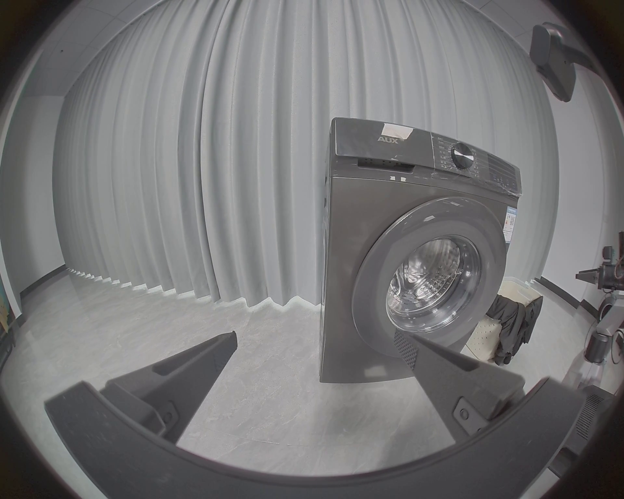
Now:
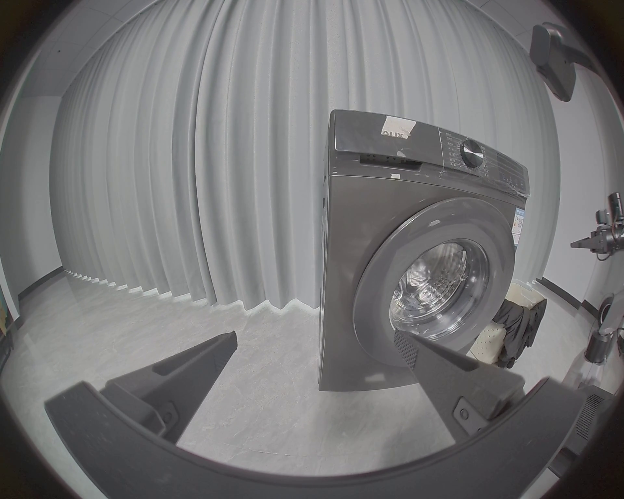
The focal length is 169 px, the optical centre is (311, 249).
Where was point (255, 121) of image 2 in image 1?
[259, 123]
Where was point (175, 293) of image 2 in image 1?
[179, 290]
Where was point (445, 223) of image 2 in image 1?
[438, 219]
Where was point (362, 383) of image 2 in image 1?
[361, 376]
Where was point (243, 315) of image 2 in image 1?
[246, 311]
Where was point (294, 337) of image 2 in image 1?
[296, 332]
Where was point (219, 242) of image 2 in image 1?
[224, 240]
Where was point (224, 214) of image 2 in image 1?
[228, 213]
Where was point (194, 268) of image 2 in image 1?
[198, 266]
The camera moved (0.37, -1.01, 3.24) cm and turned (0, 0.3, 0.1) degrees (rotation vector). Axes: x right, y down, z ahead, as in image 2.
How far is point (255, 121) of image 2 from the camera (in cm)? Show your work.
Same point in image 1: (259, 123)
Lens distortion: too large to triangulate
Estimated depth ≈ 67.3 cm
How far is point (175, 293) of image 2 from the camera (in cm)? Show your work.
Same point in image 1: (179, 290)
Lens distortion: too large to triangulate
Estimated depth ≈ 96.9 cm
